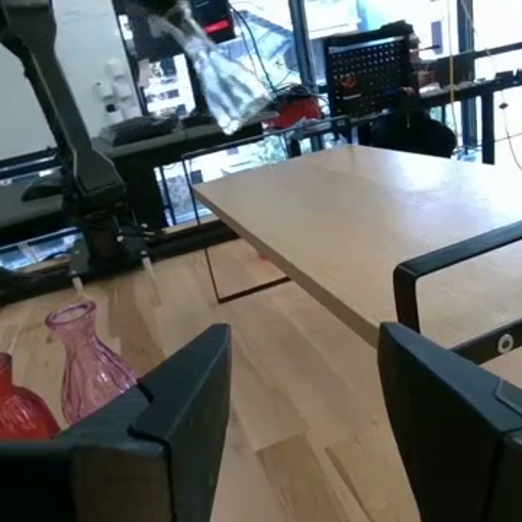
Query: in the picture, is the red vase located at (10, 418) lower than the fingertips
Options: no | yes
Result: yes
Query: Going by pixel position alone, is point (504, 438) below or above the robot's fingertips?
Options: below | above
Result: below
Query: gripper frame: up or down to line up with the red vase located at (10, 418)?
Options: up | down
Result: down
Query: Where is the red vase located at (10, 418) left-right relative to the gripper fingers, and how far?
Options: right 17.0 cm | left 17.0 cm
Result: left 17.0 cm
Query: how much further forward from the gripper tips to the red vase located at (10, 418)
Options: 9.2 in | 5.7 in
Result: 5.7 in
